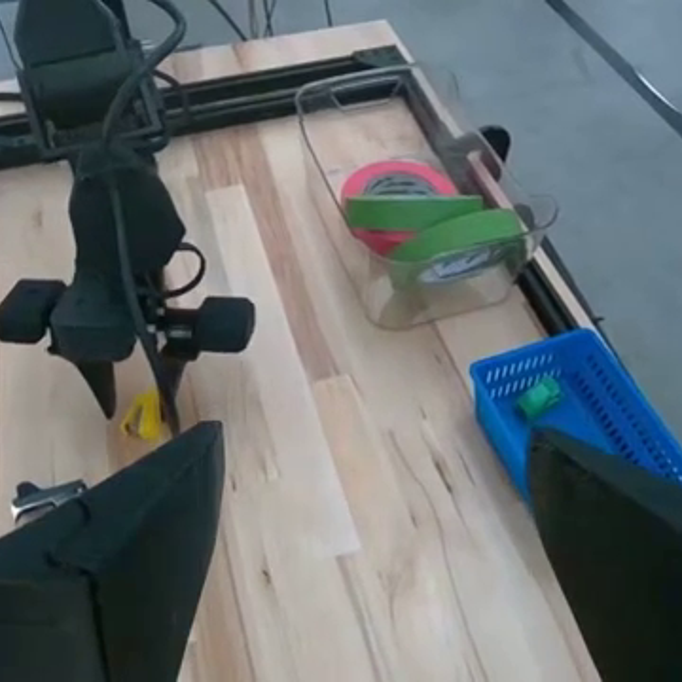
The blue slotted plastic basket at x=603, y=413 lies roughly 17.7 in from the fingertips.
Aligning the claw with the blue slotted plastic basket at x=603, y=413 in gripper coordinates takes 8.6 in to the right and 6.8 in down.
